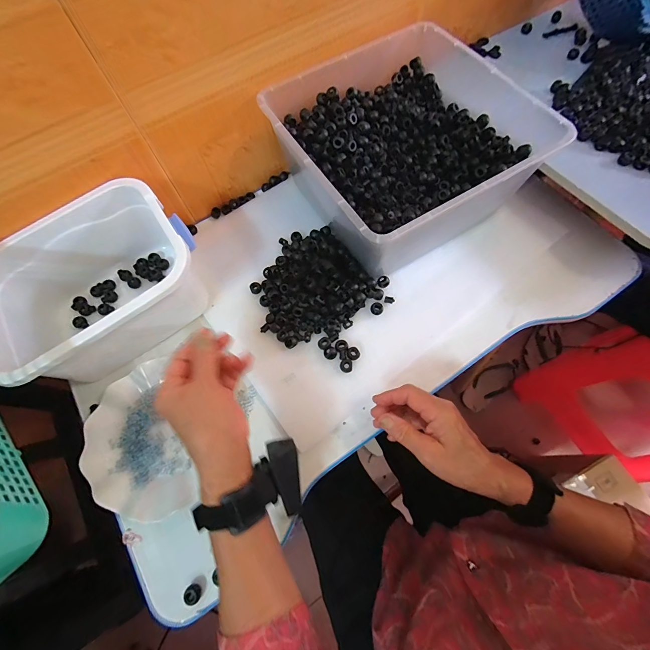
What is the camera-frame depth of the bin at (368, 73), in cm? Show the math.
Opposite edges: (325, 223), (543, 102)
Physical size parallel to the image plane ≈ 36.1 cm
Size in the image = √((543 - 325)² + (223 - 102)²) = 249 px
Focal length ≈ 330 px
Distance from the camera = focal length × physical size / size in the image = 330 × 36.1 / 249 = 47.8 cm
